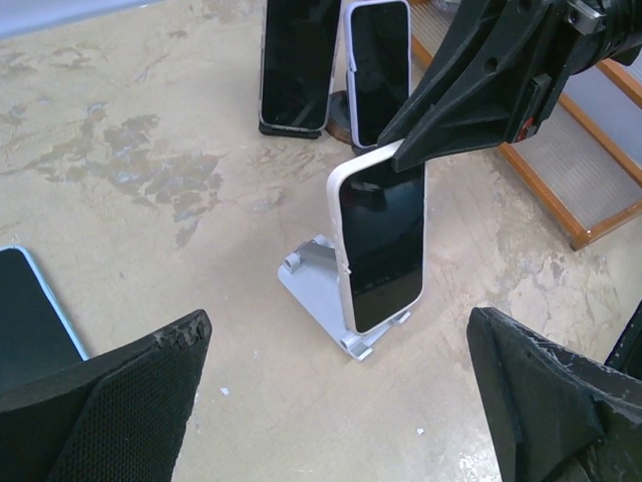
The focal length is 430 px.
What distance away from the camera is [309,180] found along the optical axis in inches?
18.88

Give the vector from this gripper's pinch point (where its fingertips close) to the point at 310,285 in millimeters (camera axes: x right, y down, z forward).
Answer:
(-18, 15, 260)

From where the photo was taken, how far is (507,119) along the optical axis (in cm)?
26.1

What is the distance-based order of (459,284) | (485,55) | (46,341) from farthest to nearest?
(459,284) > (46,341) > (485,55)

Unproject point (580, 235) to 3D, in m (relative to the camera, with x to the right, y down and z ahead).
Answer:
(0.298, -0.006, 0.464)

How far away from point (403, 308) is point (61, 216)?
318 mm

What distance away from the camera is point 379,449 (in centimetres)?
34.4

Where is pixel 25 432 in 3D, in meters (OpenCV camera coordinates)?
(-0.047, 0.030, 0.073)

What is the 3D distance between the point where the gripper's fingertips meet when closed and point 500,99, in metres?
0.18

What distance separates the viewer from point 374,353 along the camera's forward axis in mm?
386

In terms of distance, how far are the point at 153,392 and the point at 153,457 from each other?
0.02m

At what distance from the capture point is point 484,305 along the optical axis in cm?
42.7

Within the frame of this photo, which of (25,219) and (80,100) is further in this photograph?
(80,100)

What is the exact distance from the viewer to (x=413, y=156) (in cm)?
26.4

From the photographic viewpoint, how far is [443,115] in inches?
9.70

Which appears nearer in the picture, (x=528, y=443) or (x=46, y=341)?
(x=528, y=443)

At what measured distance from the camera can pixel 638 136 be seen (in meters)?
0.61

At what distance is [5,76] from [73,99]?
0.237ft

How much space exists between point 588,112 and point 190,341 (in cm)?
72.5

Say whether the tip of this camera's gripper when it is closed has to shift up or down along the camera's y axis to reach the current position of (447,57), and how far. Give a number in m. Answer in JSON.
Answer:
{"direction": "up", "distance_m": 0.133}

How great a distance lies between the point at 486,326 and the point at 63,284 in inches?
14.34

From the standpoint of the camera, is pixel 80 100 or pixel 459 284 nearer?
pixel 459 284

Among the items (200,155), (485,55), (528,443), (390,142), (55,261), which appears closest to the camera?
(528,443)

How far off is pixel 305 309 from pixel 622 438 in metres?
0.34

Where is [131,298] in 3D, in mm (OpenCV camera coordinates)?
(-159, 49, 384)

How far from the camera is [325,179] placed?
48.3 cm

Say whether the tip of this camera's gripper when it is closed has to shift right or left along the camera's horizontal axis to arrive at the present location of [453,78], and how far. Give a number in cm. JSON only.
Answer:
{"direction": "right", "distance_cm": 6.9}
